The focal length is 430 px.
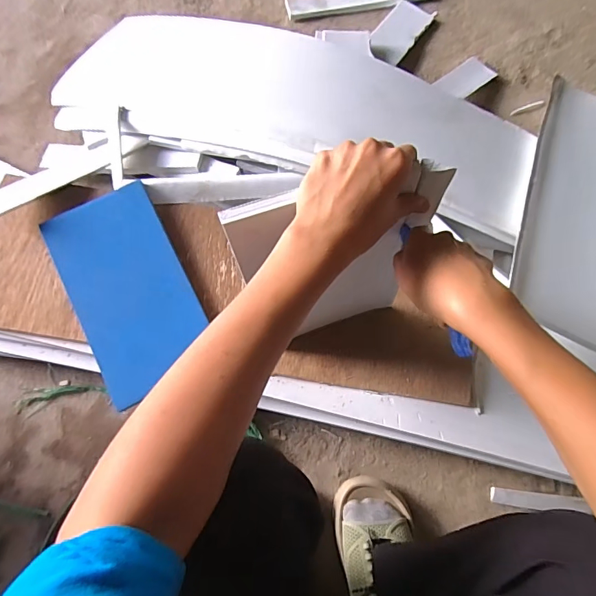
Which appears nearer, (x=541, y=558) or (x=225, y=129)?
(x=541, y=558)

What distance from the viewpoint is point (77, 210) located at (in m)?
0.601

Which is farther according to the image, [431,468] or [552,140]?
[552,140]

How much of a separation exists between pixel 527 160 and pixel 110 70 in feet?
2.327

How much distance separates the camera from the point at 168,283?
0.581 metres

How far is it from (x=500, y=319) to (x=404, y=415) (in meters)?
0.319

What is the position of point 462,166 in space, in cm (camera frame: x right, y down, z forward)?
(24.2, -19.2, 62.6)

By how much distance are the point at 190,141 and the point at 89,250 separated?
224mm

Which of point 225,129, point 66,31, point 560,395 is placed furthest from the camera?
point 66,31

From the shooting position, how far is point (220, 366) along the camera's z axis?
0.788 feet

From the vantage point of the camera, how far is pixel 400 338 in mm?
553

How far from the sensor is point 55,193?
648mm

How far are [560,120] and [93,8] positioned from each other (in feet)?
3.047

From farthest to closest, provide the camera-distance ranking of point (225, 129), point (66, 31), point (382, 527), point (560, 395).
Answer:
point (66, 31), point (225, 129), point (382, 527), point (560, 395)

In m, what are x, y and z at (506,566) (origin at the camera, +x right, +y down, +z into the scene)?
(0.132, 0.171, 0.262)

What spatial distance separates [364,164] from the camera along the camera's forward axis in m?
0.295

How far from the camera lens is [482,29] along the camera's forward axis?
835mm

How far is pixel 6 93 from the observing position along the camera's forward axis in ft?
2.747

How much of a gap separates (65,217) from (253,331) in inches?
18.52

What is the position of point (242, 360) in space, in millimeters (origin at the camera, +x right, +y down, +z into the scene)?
(-31, 36, 243)

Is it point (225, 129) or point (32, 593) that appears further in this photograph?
point (225, 129)

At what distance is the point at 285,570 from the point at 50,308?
48.2 centimetres

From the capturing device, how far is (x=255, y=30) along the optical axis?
0.794m
